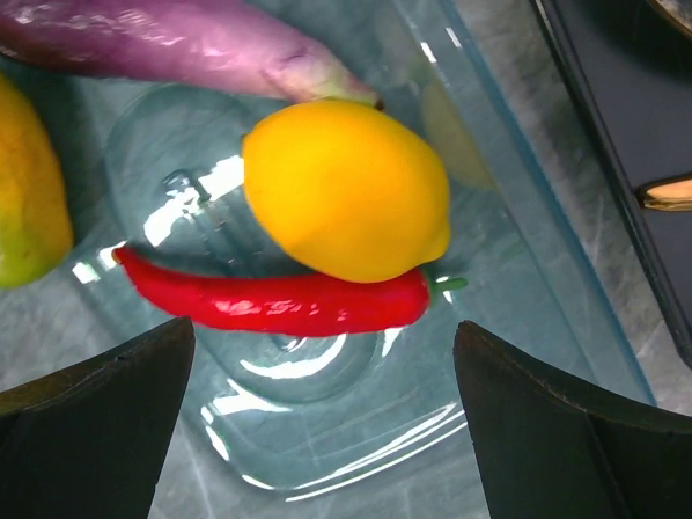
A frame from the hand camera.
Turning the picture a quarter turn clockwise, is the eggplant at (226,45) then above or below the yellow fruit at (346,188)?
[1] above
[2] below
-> 1
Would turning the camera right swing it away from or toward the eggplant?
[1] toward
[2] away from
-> 2
